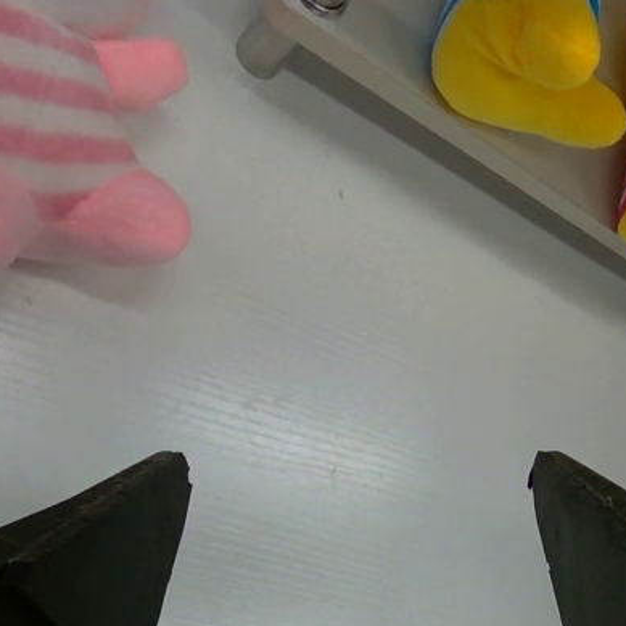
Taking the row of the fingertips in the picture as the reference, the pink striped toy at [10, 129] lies above it.
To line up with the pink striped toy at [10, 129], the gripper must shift left.
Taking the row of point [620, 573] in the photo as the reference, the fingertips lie above it.
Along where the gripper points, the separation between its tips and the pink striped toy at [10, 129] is 112 mm.
